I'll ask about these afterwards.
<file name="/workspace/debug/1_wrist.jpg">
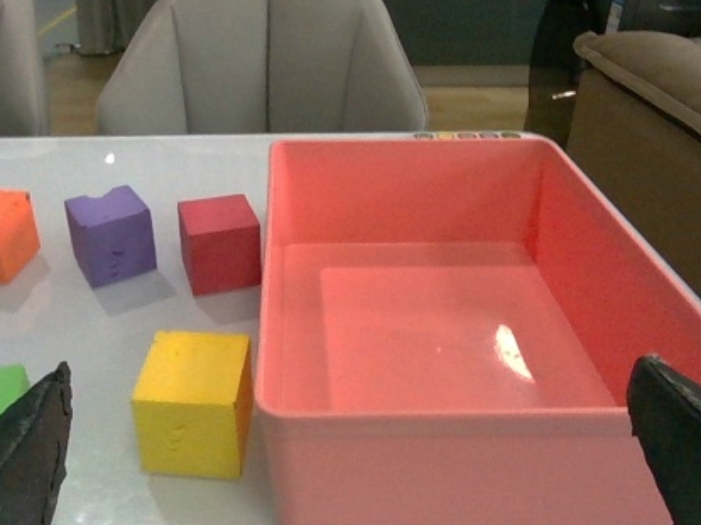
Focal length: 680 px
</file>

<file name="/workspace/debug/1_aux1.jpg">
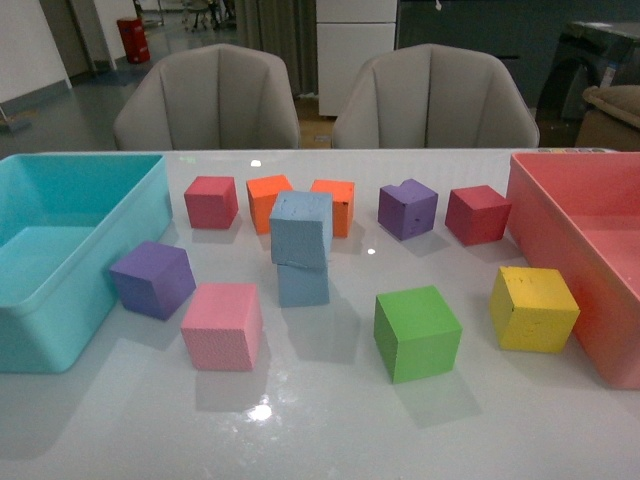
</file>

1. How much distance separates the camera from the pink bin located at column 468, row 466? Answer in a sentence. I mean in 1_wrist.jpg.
The camera sees the pink bin located at column 468, row 466 at a depth of 32.5 centimetres.
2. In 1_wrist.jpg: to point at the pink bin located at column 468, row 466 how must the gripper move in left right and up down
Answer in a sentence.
To point right at the pink bin located at column 468, row 466, I need to shift 8.9 centimetres to the right and 19.3 centimetres down.
